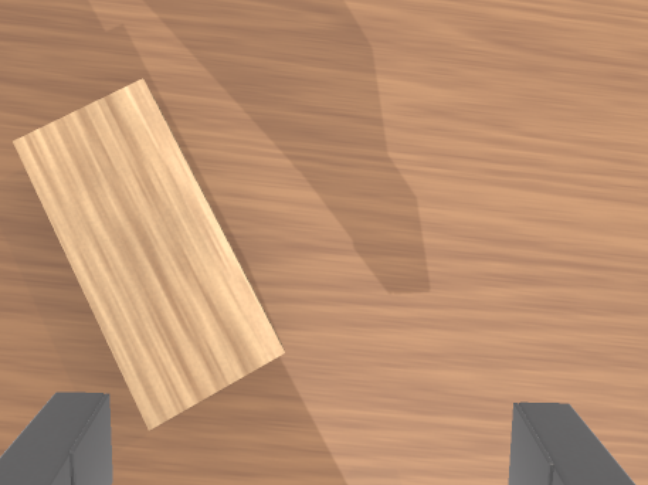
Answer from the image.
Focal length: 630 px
What's nearer the fingertips, the spot at pixel <0, 51> or the block?
Answer:
the block
Looking down the gripper's axis, how far ahead of the tips is the spot at pixel <149, 261> (m)?
Answer:
around 0.023 metres
From what the wrist cam shows, up or down to be dead-on the spot at pixel <149, 261>?
Answer:
up
How far across, left or right, is the spot at pixel <149, 261> from the jaws (m)?
Answer:
left by 0.035 metres
